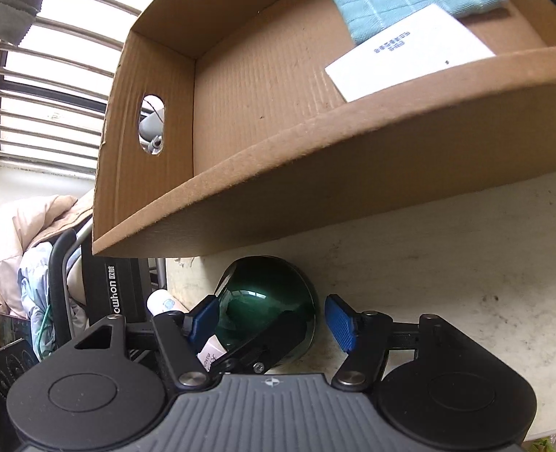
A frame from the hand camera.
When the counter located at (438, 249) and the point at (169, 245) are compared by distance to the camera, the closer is the counter located at (438, 249).
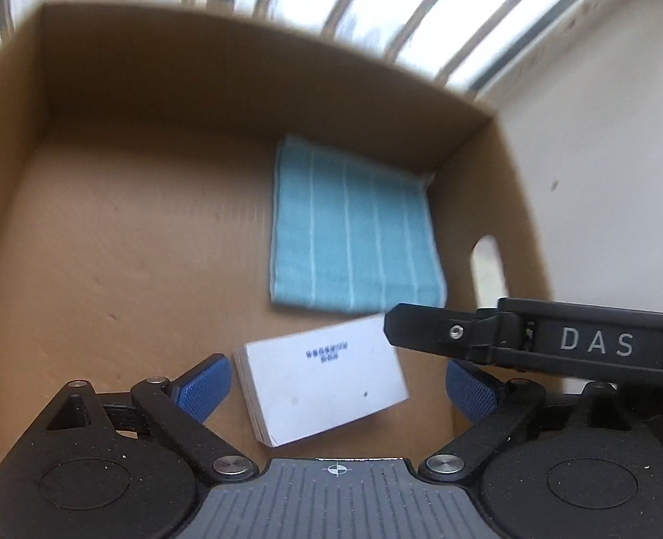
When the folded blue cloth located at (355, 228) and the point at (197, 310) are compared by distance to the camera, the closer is the point at (197, 310).
